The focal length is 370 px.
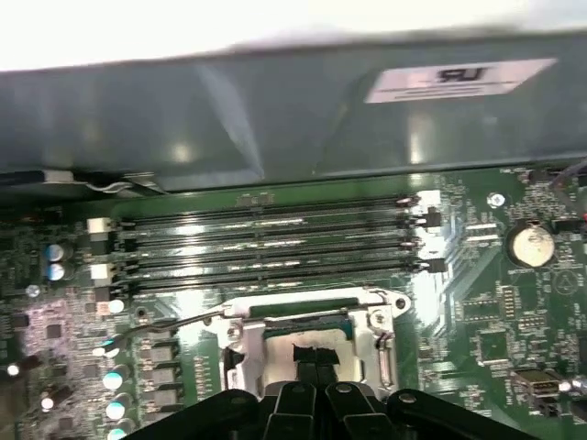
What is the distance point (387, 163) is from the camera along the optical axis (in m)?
0.157

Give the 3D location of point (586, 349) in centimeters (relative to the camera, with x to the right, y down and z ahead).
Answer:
(14.7, 6.2, 18.0)

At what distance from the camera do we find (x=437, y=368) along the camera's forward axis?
18.0 cm

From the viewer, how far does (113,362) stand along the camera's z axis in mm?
177

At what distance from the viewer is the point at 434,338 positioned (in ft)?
0.591

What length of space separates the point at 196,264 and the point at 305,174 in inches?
2.69

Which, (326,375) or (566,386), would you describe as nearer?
(326,375)

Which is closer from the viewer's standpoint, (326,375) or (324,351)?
(326,375)

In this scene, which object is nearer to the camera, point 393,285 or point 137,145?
point 137,145

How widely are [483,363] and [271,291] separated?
4.44 inches

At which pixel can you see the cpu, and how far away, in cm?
[277,352], 17.1 cm

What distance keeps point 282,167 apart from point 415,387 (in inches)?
5.01

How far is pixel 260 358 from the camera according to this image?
0.172 m

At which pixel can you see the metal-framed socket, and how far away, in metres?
[385, 342], 0.174 metres

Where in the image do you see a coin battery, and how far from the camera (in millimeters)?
(531, 242), 175 millimeters

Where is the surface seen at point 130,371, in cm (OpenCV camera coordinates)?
(-7.9, 7.2, 17.7)

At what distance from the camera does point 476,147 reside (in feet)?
0.445

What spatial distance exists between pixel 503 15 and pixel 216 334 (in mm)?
165

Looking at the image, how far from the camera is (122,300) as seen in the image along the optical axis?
172 mm

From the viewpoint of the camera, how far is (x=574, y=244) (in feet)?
0.597
